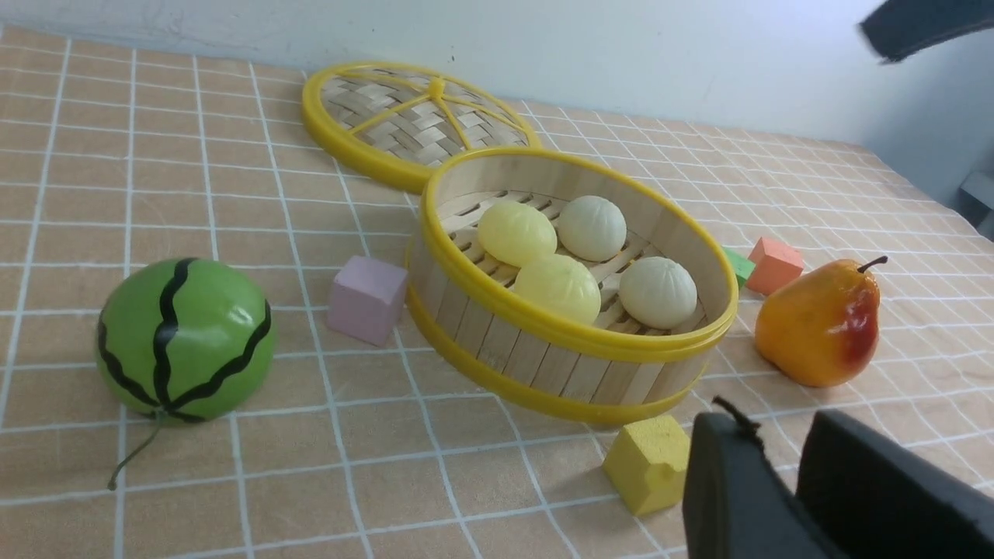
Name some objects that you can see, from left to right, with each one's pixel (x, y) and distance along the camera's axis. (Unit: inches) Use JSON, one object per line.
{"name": "green striped watermelon", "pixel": [188, 340], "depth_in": 11.5}
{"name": "purple block", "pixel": [366, 296], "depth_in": 15.6}
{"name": "bamboo steamer lid", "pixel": [392, 124], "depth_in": 23.2}
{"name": "bamboo steamer basket", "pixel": [615, 370], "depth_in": 15.5}
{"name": "yellow block", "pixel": [647, 462], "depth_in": 14.1}
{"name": "green block", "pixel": [743, 267], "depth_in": 21.9}
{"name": "red block", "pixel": [777, 263], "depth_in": 23.0}
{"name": "orange pear", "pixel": [821, 328], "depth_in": 18.6}

